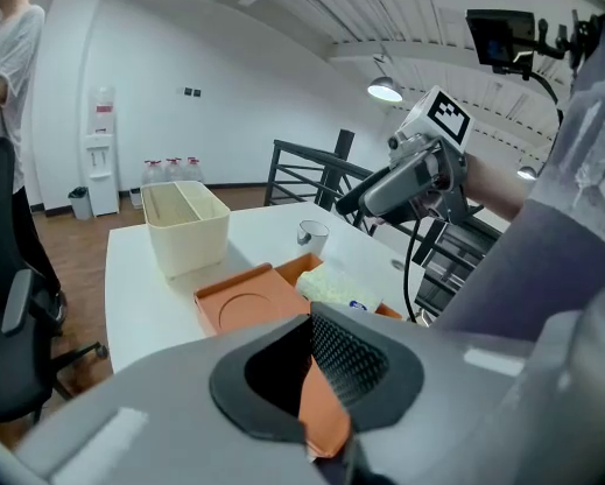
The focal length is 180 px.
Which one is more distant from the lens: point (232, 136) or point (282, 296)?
point (232, 136)

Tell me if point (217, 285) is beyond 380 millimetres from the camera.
no

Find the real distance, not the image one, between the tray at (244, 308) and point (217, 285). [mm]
approx. 52 millimetres

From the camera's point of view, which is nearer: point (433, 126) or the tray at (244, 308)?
point (433, 126)

